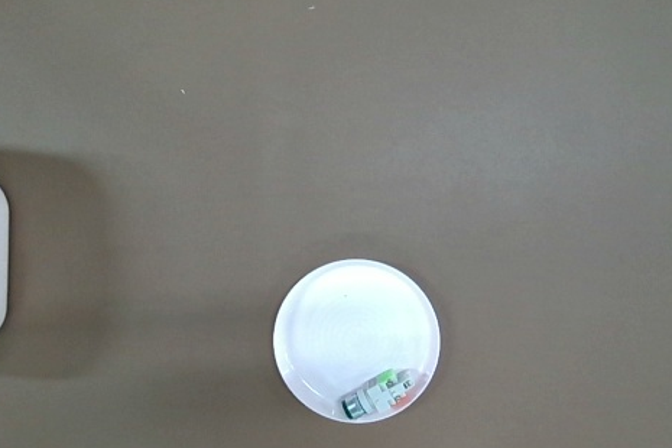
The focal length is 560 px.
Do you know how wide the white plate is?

Roughly 18 centimeters.

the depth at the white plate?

Roughly 63 centimeters.

